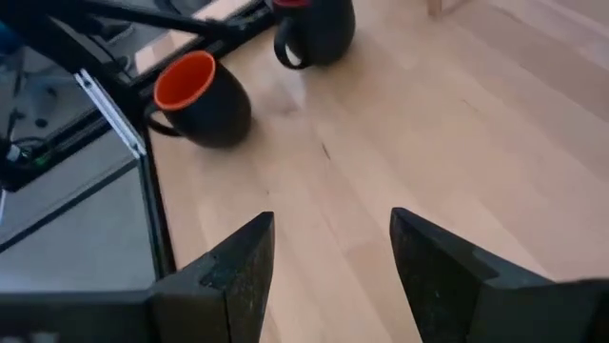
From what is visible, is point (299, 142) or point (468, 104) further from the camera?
point (299, 142)

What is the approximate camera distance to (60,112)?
7.190 ft

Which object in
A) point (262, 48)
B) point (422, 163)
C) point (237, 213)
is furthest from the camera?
point (262, 48)

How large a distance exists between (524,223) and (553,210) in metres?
0.027

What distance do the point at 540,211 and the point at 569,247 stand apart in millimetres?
35

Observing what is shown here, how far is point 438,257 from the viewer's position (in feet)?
0.244

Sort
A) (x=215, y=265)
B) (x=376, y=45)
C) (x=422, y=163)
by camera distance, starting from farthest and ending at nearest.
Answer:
1. (x=376, y=45)
2. (x=422, y=163)
3. (x=215, y=265)

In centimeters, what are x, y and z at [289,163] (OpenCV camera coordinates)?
(-1.8, -0.9, 38.5)

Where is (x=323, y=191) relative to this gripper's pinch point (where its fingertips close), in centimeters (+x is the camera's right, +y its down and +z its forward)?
(1.1, 0.5, 24.2)

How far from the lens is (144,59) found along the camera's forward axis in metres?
0.621

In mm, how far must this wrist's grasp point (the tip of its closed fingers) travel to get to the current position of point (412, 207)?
224

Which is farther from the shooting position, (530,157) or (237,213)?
(237,213)

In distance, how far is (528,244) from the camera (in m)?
0.261

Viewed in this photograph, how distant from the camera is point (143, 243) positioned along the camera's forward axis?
402mm

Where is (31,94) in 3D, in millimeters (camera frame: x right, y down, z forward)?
(-1983, -554, 2198)

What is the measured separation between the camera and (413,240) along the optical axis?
0.283 ft

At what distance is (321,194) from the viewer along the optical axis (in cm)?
35.0

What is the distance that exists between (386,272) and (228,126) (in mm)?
249

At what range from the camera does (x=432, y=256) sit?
7.7 centimetres

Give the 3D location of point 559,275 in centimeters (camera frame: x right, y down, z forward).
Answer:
(20.7, 8.5, 24.4)

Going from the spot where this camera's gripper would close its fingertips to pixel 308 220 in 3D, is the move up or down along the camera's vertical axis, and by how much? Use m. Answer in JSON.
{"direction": "down", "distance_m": 0.037}

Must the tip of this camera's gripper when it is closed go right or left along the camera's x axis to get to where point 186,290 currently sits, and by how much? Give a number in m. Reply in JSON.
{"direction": "left", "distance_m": 0.032}

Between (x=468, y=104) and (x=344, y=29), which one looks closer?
(x=468, y=104)

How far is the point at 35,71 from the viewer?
2.279 metres

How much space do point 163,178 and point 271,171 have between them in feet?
0.584

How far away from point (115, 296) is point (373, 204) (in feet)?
1.005

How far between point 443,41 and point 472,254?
40.2cm
